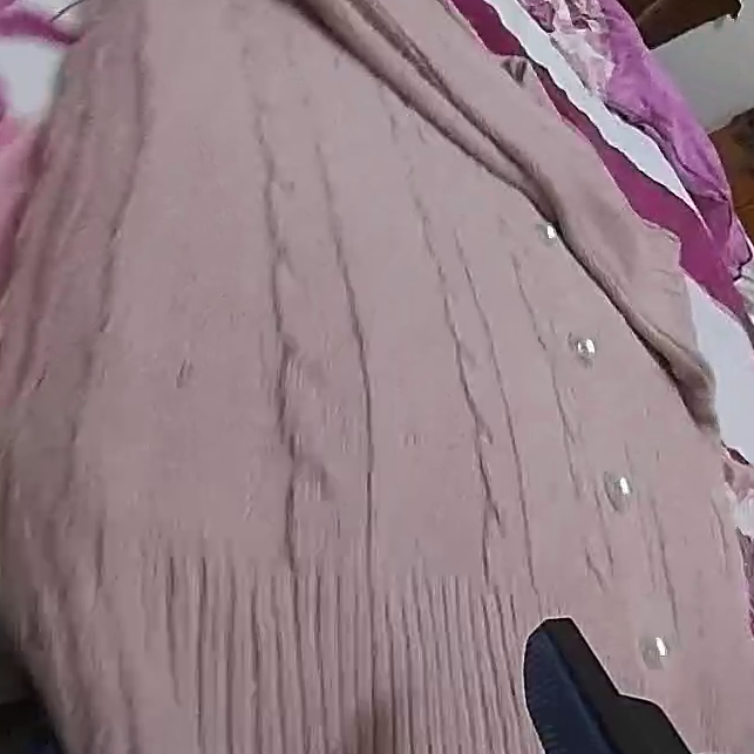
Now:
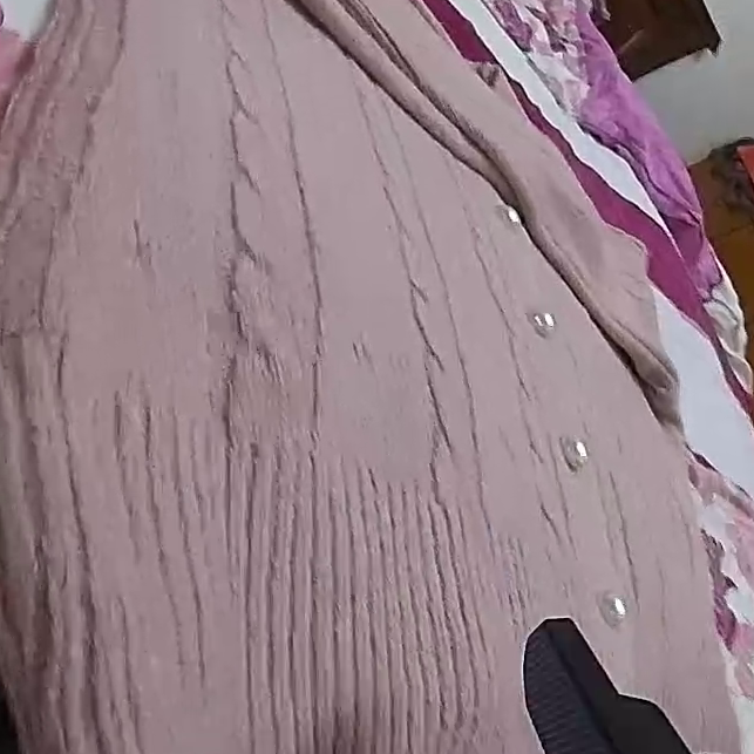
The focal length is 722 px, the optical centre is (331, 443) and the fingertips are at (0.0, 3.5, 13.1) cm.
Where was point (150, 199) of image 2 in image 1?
[186, 309]
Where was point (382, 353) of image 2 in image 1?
[431, 433]
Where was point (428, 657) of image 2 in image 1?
[481, 747]
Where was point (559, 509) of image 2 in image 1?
[605, 556]
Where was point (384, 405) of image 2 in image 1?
[435, 492]
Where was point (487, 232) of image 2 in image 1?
[526, 257]
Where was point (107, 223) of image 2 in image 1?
[141, 349]
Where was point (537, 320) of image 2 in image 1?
[579, 348]
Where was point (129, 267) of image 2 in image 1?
[169, 401]
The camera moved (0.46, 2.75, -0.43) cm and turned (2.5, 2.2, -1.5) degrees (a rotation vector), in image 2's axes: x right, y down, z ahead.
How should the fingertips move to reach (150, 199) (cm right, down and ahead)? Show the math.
In image 1: (186, 309)
Lens distortion: too large to triangulate
Depth ≈ 12.3 cm
Right of the camera ≈ -3.3 cm
Down from the camera ≈ -4.4 cm
From the fingertips = (right, down, depth) - fingertips = (-3.3, -4.4, 12.3) - (0.0, 3.5, 13.1) = (-3.3, -7.9, -0.8) cm
Between the fingers? no
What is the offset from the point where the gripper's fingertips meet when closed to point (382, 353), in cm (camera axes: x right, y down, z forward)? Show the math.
In image 1: (431, 433)
Lens distortion: small
Without the rotation = (431, 433) rotated by (-2.5, -2.2, 1.5) degrees = (403, 467)
Parallax in y = 467 - 353 = 114 px
Pixels from centre = 467 - 443 = 24 px
Depth = (focal length * move down - pixels from centre * move ahead) / parallax = (722 * 2.75 - 24 * (-0.43)) / 114 = (1985.5 - (-10.32)) / 114 = 1995.82 / 114 = 17.5 cm
Right of the camera = (x - centre x) * depth / focal length = (382 - 331) * 17.5 / 722 = 1.2 cm
Down from the camera = (y - centre y) * depth / focal length = (353 - 443) * 17.5 / 722 = -2.2 cm
From the fingertips = (right, down, depth) - fingertips = (1.2, -2.2, 17.5) - (0.0, 3.5, 13.1) = (1.2, -5.7, 4.4) cm
Between the fingers? no
